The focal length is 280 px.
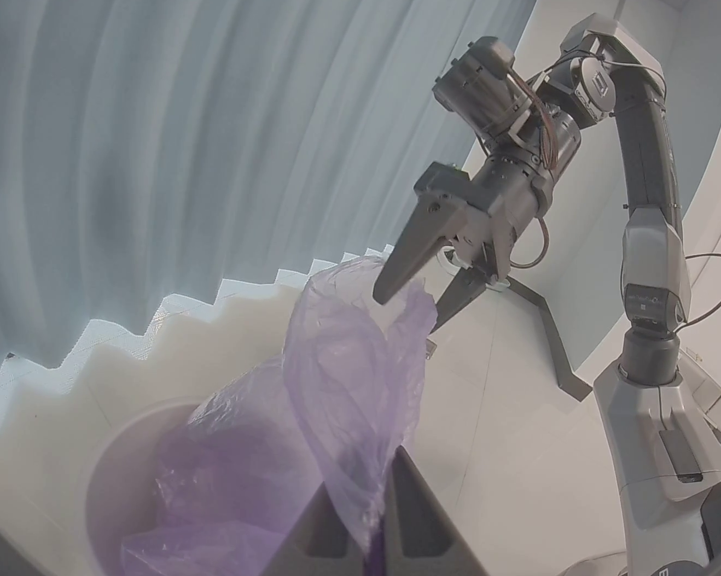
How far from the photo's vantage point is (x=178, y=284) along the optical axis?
0.673 metres

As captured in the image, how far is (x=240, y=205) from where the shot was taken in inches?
27.90

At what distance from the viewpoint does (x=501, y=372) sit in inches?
38.89

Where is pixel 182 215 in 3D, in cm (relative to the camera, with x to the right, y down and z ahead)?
(-40.9, -17.1, 58.3)

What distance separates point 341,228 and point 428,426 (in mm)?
792

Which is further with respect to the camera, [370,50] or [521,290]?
[521,290]

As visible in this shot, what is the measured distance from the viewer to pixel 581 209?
64.88 inches

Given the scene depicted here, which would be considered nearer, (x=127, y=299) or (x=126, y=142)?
(x=126, y=142)

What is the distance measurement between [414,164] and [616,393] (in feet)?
4.101

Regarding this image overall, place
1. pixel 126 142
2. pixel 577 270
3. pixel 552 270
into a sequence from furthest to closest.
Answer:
pixel 552 270 > pixel 577 270 > pixel 126 142

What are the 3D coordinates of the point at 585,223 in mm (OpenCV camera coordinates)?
(1588, -474, 1652)

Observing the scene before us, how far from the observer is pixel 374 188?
1.137 metres

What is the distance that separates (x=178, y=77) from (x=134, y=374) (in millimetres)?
588

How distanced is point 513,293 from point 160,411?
2.213 meters

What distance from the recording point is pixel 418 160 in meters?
1.300

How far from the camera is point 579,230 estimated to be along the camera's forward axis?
66.46 inches

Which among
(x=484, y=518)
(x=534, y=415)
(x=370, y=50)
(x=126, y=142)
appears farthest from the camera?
(x=534, y=415)

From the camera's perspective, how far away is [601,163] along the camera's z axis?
1494 mm

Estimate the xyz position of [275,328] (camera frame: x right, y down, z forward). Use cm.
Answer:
(-24.2, 11.3, 78.3)

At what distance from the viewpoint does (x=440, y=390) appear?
0.788m

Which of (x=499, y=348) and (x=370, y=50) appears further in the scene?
(x=499, y=348)

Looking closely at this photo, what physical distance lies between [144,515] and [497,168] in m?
0.538

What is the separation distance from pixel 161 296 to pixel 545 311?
2.129 metres
